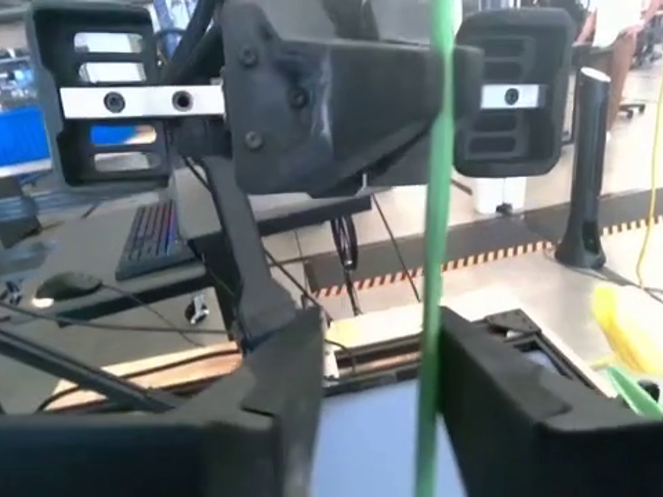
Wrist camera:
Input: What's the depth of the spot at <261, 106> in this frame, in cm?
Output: 13.3 cm
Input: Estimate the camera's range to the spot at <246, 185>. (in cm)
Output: 14.2 cm
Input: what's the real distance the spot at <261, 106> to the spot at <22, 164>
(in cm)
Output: 219.9 cm
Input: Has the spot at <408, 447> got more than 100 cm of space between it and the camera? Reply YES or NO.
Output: NO
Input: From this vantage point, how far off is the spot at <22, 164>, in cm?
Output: 188.7 cm
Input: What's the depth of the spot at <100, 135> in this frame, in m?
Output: 0.145 m
